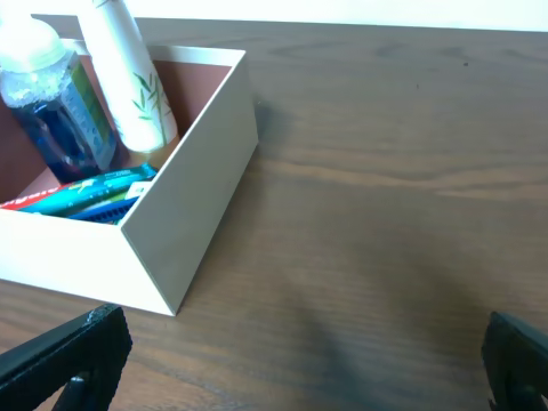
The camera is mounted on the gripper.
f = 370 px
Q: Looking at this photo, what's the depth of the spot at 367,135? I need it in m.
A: 0.36 m, roughly.
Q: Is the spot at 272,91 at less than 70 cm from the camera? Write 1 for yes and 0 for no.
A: 1
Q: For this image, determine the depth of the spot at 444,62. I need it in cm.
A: The camera is 45 cm from the spot at 444,62.
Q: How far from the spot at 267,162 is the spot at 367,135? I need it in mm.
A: Roughly 103 mm.
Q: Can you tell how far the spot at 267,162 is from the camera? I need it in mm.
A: Estimated at 344 mm.
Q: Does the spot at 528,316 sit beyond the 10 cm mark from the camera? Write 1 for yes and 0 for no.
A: 1
